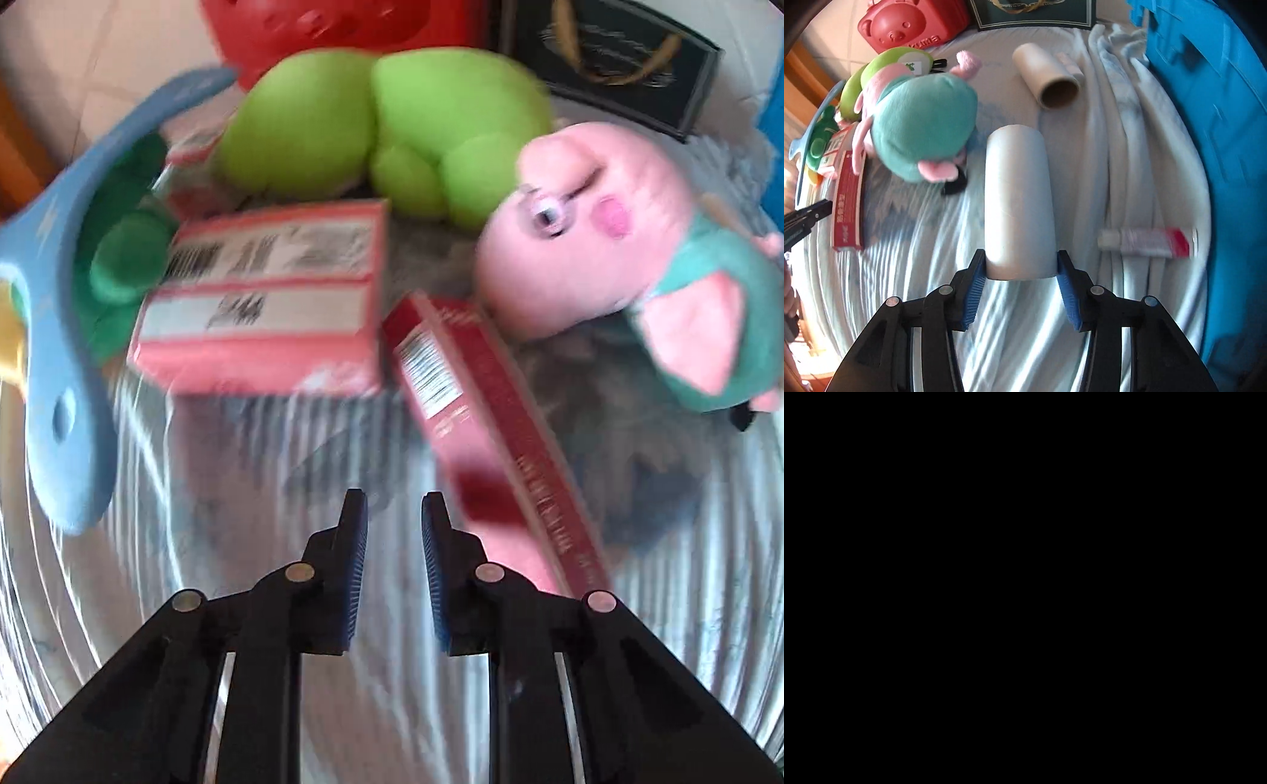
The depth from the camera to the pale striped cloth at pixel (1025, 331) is 113 millimetres.
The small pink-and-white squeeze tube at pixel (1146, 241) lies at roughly 111 millimetres from the camera.
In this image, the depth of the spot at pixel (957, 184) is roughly 156 millimetres.
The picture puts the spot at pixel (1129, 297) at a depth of 102 millimetres.
